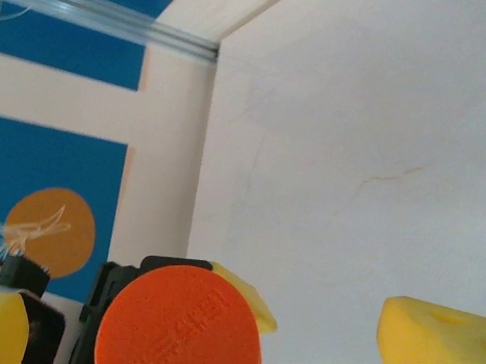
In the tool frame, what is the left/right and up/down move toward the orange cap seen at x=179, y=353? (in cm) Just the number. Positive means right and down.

[-0.6, 2.8]

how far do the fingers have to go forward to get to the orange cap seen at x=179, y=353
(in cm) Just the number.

1.2

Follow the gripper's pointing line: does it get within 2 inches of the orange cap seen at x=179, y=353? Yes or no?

Yes.

